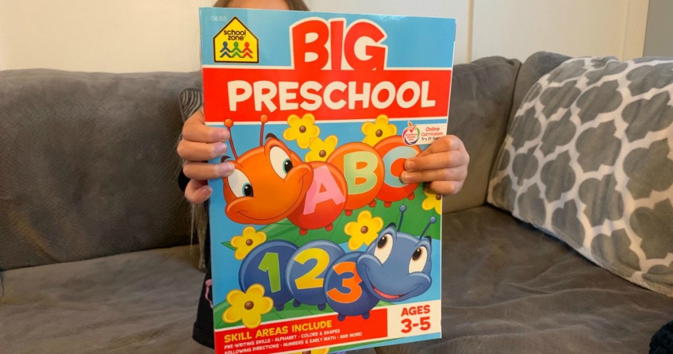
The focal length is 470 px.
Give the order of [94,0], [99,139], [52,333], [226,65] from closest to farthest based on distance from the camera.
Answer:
[226,65] → [52,333] → [99,139] → [94,0]

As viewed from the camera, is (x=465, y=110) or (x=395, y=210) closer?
(x=395, y=210)

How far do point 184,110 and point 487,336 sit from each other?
757mm

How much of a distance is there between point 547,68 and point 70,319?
4.17 feet

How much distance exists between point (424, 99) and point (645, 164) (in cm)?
60

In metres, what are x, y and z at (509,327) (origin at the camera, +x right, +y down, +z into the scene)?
(0.29, 0.25, 0.79)

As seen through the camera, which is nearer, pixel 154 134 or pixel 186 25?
pixel 154 134

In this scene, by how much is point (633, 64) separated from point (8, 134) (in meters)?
1.35

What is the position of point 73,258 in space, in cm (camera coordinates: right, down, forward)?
(-59, 18, 104)

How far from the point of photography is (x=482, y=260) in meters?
1.04

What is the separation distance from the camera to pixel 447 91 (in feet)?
1.85

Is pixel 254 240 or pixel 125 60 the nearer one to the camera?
pixel 254 240

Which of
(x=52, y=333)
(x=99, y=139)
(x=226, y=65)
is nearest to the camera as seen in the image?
(x=226, y=65)

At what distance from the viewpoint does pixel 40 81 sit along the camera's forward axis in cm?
101

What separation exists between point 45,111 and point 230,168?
0.70 m

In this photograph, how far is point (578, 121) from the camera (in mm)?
1066

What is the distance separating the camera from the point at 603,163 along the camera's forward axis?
3.20 ft

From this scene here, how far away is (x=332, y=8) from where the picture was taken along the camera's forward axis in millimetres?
1421

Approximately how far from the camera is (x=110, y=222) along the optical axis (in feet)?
3.43

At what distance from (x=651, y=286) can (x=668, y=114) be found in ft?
1.07

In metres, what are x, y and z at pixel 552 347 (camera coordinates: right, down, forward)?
(0.34, 0.26, 0.73)

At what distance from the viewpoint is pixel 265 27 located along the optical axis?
500mm

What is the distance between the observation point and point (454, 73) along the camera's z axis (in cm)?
131
